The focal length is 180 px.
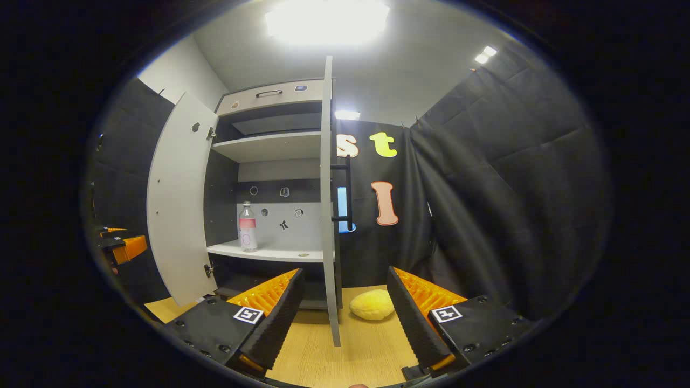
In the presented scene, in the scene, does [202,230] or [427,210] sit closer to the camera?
[202,230]

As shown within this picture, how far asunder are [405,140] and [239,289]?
1598mm

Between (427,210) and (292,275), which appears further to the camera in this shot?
(427,210)

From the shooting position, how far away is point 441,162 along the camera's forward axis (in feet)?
3.249

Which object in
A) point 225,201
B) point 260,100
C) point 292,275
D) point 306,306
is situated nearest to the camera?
point 292,275

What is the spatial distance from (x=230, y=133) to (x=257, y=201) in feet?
1.410

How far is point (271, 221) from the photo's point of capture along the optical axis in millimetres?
802

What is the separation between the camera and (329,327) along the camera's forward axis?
0.462 metres

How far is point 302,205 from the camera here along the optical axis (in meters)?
0.826

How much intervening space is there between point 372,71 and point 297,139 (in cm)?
186.9

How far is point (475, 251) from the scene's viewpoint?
2.153 ft

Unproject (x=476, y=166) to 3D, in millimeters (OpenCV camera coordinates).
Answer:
(703, -187, 704)

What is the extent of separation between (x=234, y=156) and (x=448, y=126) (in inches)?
50.67

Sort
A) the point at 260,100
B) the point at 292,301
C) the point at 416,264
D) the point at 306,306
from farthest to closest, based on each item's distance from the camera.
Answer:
the point at 416,264, the point at 260,100, the point at 306,306, the point at 292,301

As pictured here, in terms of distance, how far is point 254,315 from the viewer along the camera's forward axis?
61mm

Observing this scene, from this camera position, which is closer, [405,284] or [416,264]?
[405,284]

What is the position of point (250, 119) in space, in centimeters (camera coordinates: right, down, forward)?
(-44.1, -41.2, 63.6)

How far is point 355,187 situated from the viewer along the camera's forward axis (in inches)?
42.04

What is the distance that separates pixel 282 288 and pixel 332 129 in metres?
0.541

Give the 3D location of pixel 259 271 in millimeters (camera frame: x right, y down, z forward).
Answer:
(-434, 430, 719)

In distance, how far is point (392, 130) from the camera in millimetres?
1356

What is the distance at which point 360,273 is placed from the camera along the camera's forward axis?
0.970m

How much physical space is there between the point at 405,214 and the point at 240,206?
39.63 inches
